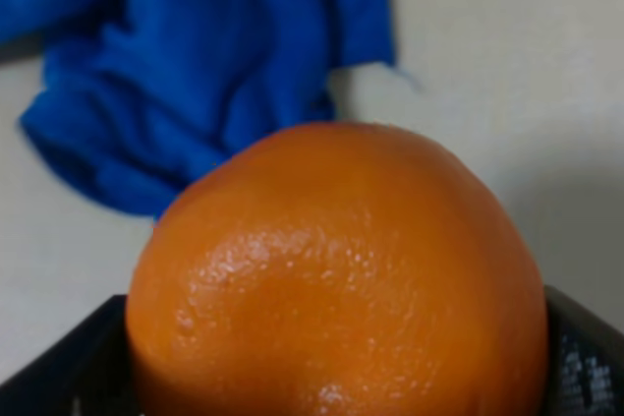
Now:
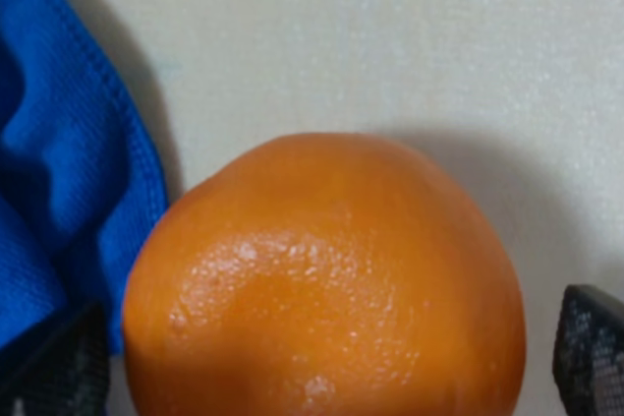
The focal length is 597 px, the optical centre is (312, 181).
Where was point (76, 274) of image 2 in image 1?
[325, 14]
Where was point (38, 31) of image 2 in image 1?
out of view
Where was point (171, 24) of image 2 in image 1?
out of view
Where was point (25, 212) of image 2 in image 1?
out of view
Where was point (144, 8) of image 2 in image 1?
out of view
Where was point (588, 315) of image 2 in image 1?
on the gripper
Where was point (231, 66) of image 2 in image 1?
out of view
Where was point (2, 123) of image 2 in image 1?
out of view
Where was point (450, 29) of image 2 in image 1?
out of view
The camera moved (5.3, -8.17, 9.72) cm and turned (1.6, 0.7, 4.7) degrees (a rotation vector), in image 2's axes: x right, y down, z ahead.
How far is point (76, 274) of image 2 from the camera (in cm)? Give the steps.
Match in image 1: (325, 14)
Lens distortion: small
With the camera's turn undone = (325, 14) rotated by (-1.6, -0.7, -4.7) degrees = (305, 32)
Disparity in y = 32 - 274 = -242 px
Pixels from centre = 32 - 181 = -149 px
Depth = (focal length * move down - pixels from centre * move ahead) / disparity = (597 * (-8.17) - (-149) * 9.72) / (-242) = (-4877.49 - (-1448.28)) / (-242) = -3429.21 / (-242) = 14.2 cm
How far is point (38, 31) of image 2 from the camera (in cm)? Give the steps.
Match in image 1: out of view, so can't triangulate
Depth: about 13.6 cm
